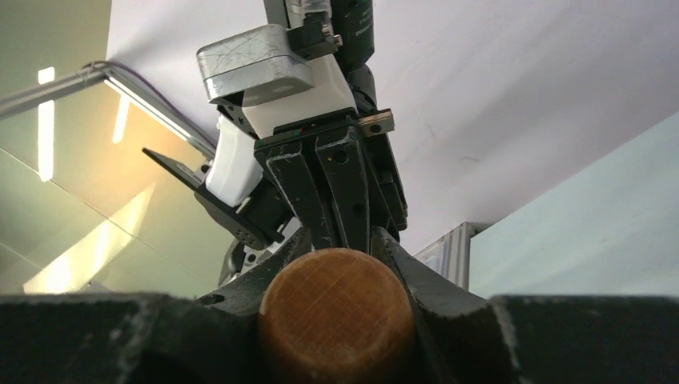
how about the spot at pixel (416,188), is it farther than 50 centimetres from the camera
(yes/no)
Yes.

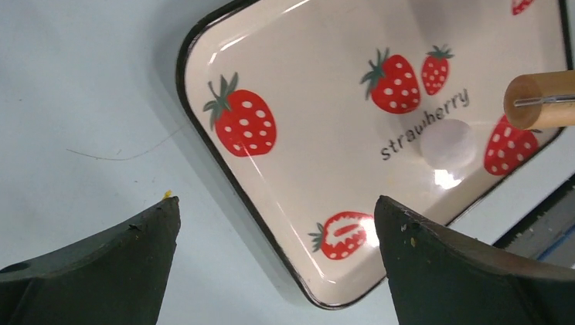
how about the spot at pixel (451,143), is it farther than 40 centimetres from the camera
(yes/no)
No.

